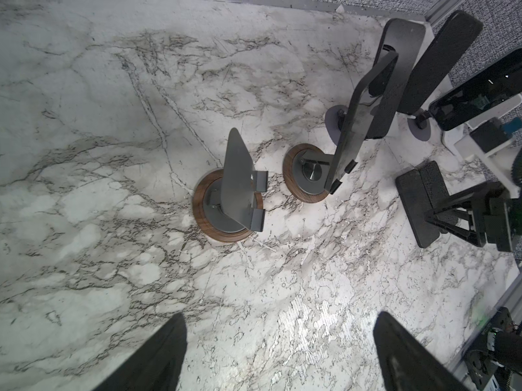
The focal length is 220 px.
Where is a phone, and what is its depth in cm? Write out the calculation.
Pixel: (513, 74)
Edge pixels: (474, 75), (493, 106)
Size in the image = sqrt((493 - 474)^2 + (106 - 75)^2) = 36 px
Actual size ≈ 6.6 cm
Distance from the camera = focal length * actual size / size in the image = 220 * 6.6 / 36 = 40.3 cm
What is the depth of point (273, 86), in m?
0.361
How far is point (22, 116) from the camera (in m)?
0.226
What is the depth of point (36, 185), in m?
0.221
